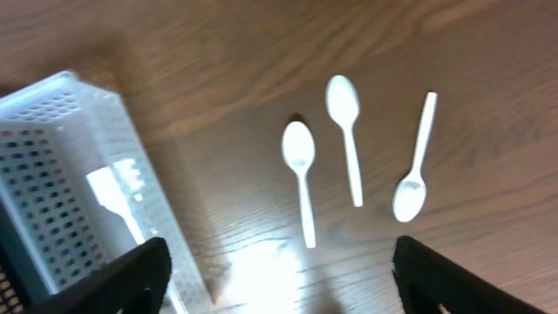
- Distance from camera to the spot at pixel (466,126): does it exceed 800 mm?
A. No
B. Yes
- A
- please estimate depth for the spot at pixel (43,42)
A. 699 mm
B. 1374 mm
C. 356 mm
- C
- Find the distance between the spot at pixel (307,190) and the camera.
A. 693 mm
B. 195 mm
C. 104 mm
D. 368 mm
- D
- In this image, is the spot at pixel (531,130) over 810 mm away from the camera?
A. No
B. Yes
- A
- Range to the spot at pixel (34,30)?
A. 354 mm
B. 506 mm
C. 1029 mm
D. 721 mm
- A
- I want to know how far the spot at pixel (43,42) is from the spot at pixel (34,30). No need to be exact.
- 17 mm
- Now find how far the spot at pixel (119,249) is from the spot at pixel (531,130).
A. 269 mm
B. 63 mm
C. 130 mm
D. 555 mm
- D
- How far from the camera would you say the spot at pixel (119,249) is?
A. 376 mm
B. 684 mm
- A
